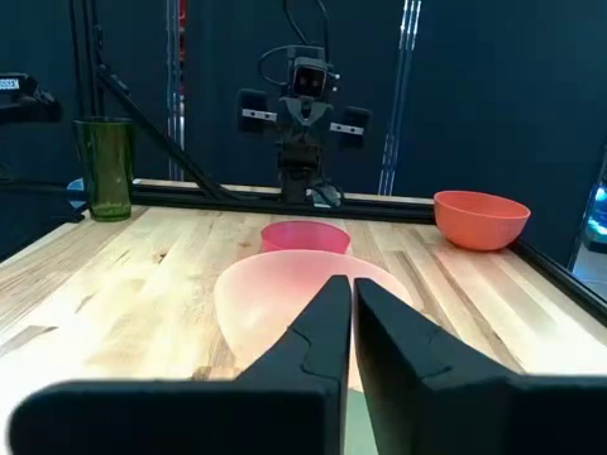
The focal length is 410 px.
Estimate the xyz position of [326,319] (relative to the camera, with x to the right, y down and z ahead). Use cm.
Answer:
(0.5, 1.7, 7.8)

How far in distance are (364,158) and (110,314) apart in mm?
1209

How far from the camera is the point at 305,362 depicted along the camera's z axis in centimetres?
6.3

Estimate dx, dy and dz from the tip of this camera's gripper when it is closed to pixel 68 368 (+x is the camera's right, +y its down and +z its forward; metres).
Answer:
(-0.209, 0.099, 0.236)

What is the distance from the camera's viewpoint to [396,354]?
0.223 ft

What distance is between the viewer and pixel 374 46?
138.9cm

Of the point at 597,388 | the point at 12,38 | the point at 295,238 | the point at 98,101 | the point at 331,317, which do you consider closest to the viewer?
the point at 597,388

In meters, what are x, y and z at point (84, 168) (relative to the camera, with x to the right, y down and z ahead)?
(-0.349, -0.094, 0.659)

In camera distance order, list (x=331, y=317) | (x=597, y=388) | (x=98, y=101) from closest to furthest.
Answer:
(x=597, y=388), (x=331, y=317), (x=98, y=101)

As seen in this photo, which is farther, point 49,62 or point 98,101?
point 49,62

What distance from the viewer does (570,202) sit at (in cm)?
148.7

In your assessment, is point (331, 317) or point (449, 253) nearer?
point (331, 317)

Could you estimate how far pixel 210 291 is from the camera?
0.484 meters

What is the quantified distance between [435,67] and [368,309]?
4.858ft

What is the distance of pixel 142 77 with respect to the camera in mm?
1487

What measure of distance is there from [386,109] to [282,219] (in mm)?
878

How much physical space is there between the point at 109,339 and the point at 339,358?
14.98 inches

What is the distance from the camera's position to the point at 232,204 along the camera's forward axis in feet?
2.532

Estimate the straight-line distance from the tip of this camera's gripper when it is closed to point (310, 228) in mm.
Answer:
491

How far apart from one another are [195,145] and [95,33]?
0.878 meters

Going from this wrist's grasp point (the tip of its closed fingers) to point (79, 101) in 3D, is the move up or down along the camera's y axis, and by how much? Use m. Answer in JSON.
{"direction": "up", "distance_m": 0.235}

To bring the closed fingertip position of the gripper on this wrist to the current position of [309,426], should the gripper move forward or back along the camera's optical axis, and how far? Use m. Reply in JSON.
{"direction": "back", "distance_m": 0.075}

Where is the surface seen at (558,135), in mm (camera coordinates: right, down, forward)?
(893, -321, 1409)

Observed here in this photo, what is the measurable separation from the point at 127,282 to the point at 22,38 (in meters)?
1.311

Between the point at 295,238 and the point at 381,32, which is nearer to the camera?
the point at 295,238

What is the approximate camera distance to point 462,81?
1.387 m

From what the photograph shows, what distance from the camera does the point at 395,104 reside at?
1.440 metres
